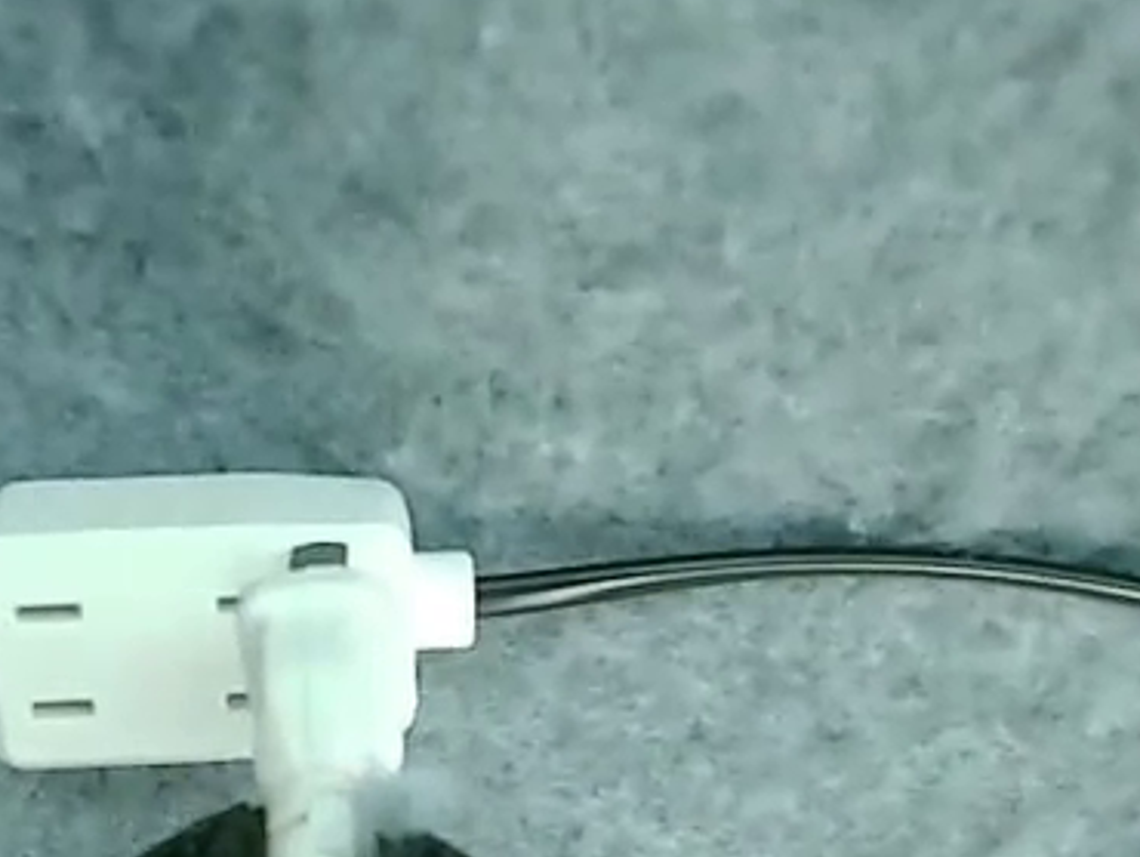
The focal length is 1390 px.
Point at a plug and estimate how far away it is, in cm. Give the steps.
Position in the image: (103, 584)
Opposite edges: (213, 475), (224, 758)
Apparent size = √((224 − 213)² + (758 − 475)²) = 283 px
Actual size ≈ 3.3 cm
Depth = focal length × actual size ÷ apparent size = 1390 × 3.3 ÷ 283 = 16.2 cm
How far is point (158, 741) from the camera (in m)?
0.159
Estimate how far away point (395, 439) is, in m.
0.160
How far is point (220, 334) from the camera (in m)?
0.154
